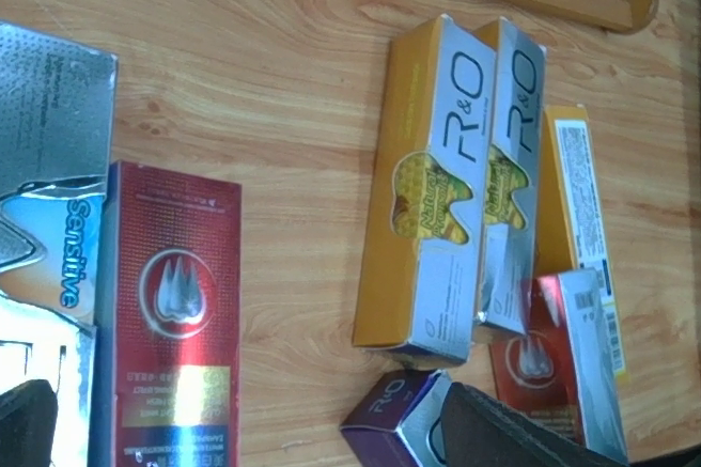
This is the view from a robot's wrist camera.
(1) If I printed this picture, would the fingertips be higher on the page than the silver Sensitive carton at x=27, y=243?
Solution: No.
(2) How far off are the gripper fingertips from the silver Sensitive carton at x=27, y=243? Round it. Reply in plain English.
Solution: Distance from the fingertips to the silver Sensitive carton: 12 cm.
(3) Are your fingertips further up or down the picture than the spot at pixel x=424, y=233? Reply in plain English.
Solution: The fingertips are further down in the picture.
